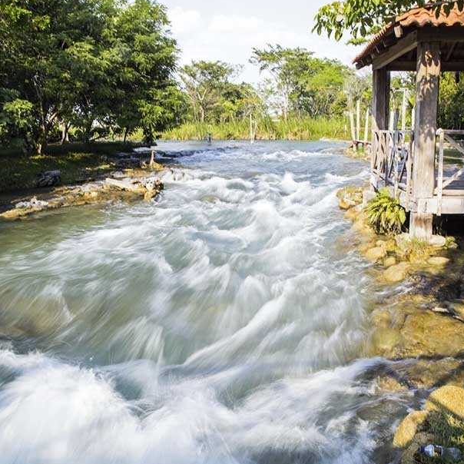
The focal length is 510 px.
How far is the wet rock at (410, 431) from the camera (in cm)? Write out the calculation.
Opposite edges: (419, 410), (396, 447)
Real size ~ 33.5 cm
Apparent size = sqrt((419 - 396)**2 + (447 - 410)**2) = 44 px
Depth = focal length * real size / apparent size = 510 * 33.5 / 44 = 388.3 cm
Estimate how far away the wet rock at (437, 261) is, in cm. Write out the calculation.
Opposite edges: (427, 261), (449, 261)
Real size ~ 33.9 cm
Apparent size = 449 - 427 = 22 px
Depth = focal length * real size / apparent size = 510 * 33.9 / 22 = 785.9 cm
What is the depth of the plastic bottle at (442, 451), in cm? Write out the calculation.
Opposite edges: (419, 449), (460, 453)
Real size ~ 28.6 cm
Apparent size = sqrt((460 - 419)**2 + (453 - 449)**2) = 41 px
Depth = focal length * real size / apparent size = 510 * 28.6 / 41 = 355.8 cm
